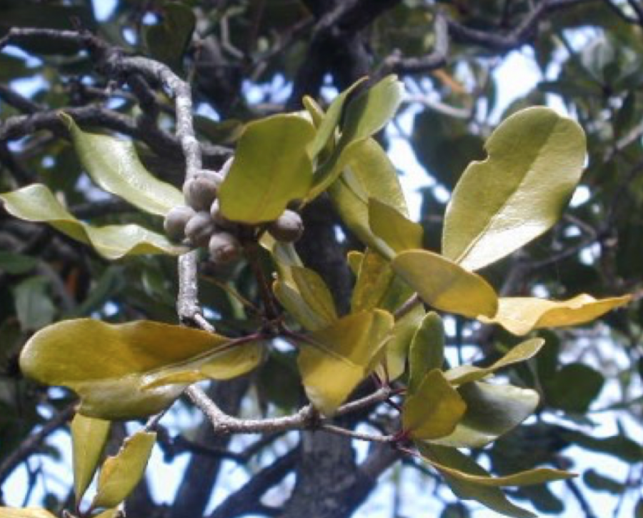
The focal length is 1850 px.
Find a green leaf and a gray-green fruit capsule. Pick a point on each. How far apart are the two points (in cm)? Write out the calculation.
Green leaf: at (131, 364), depth: about 52.3 cm
Gray-green fruit capsule: at (202, 189), depth: about 52.9 cm
Gap in the image plane: about 5.3 cm
Depth gap = 52.9 - 52.3 = 0.6 cm
Total distance = sqrt(gap in the image plane^2 + depth gap^2) = sqrt(5.3^2 + 0.6^2) = 5.3 cm
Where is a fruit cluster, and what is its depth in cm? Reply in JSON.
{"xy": [215, 225], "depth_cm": 52.2}
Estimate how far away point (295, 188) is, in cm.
50.5
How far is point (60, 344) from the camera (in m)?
0.519
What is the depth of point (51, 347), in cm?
51.9
